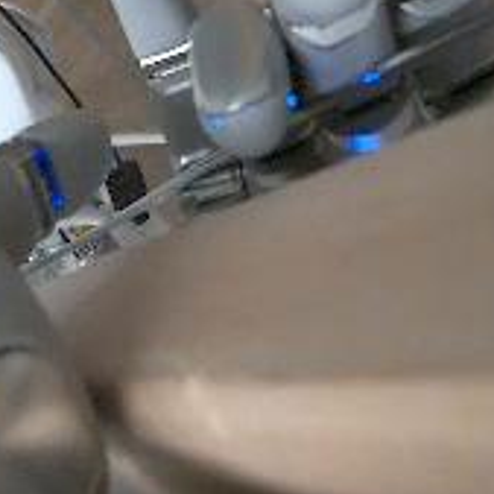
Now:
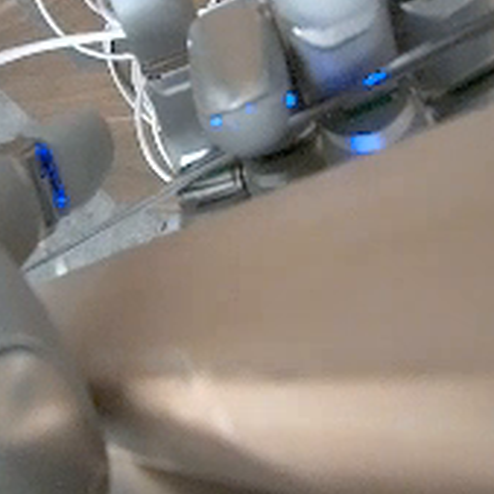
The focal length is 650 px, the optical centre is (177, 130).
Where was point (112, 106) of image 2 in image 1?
hidden
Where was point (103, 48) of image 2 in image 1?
hidden
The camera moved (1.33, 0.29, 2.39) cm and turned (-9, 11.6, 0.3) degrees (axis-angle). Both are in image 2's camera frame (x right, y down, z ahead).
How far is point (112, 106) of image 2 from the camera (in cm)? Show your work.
In image 1: hidden, so can't triangulate
Estimated depth ~ 73.8 cm
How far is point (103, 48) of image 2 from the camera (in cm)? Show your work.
In image 1: hidden, so can't triangulate
Estimated depth ~ 63.8 cm
